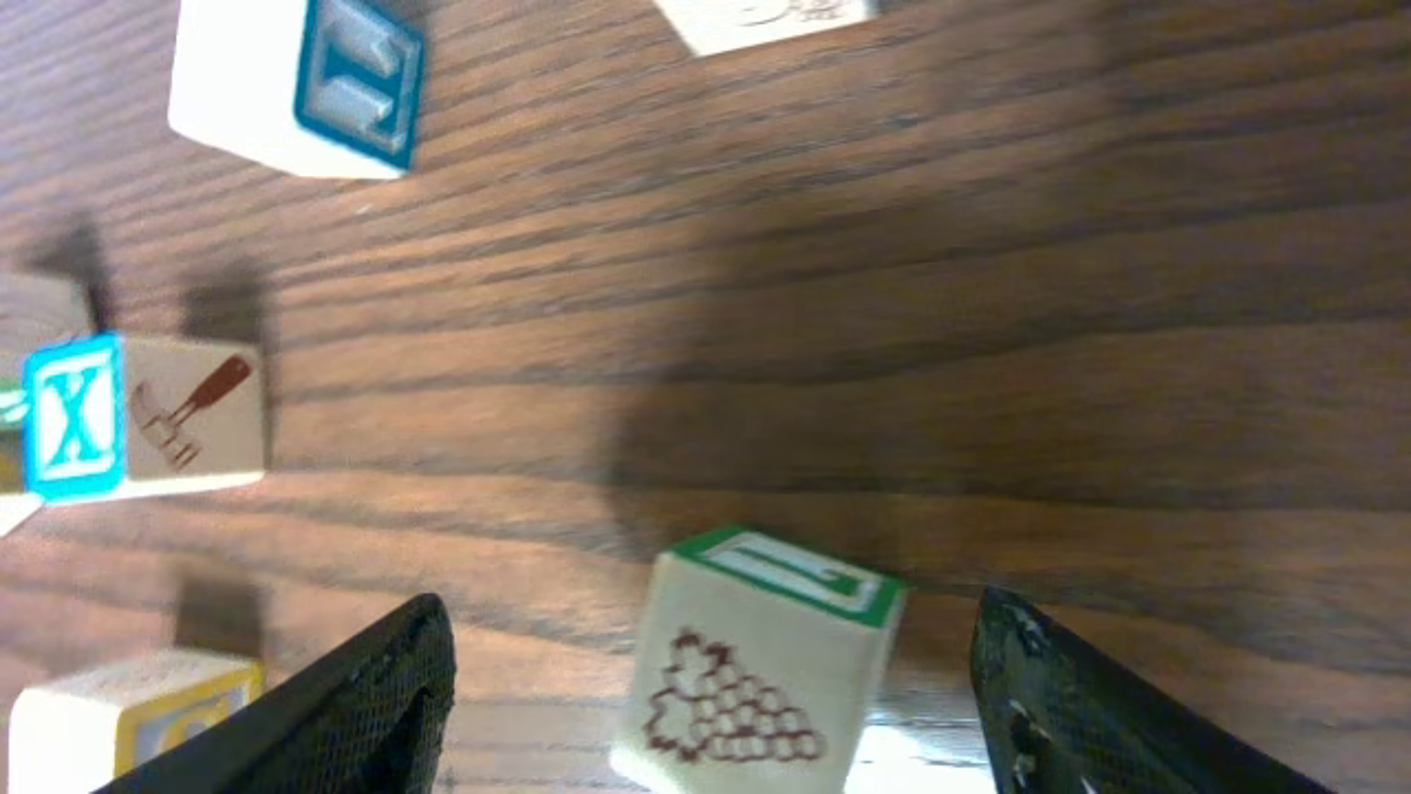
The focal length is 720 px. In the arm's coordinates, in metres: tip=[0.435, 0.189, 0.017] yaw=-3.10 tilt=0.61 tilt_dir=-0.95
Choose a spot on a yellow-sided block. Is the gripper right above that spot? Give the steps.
Yellow-sided block: at (104, 717)
Spot straight below the gripper: (697, 656)
Offset right in the picture ≈ -0.117 m
Offset up in the picture ≈ -0.024 m
Picture right, in the arm's axes = (cos(yaw), sin(yaw)) = (cos(-3.10), sin(-3.10)) = (-0.999, -0.042)
Picture up, in the arm's axes = (-sin(yaw), cos(yaw)) = (0.042, -0.999)
Move = offset right × picture right + offset up × picture up = -0.117 × (-0.999, -0.042) + (-0.024) × (0.042, -0.999) = (0.116, 0.029) m
New position = tip + move = (0.435, 0.189) + (0.116, 0.029) = (0.551, 0.218) m
Length of the move = √(0.116² + 0.029²) = 0.120 m
Lined up (within 0.02 m)? 0.120 ≥ 0.02, so no
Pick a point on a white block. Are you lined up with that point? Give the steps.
White block: at (144, 400)
Spot straight below the gripper: (697, 656)
Offset right in the picture ≈ -0.115 m
Offset up in the picture ≈ 0.036 m
Picture right, in the arm's axes = (cos(yaw), sin(yaw)) = (cos(-3.10), sin(-3.10)) = (-0.999, -0.042)
Picture up, in the arm's axes = (-sin(yaw), cos(yaw)) = (0.042, -0.999)
Move = offset right × picture right + offset up × picture up = -0.115 × (-0.999, -0.042) + 0.036 × (0.042, -0.999) = (0.116, -0.031) m
New position = tip + move = (0.435, 0.189) + (0.116, -0.031) = (0.551, 0.158) m
Length of the move = √(0.116² + (-0.031)²) = 0.120 m
Lined up (within 0.02 m)? 0.120 ≥ 0.02, so no
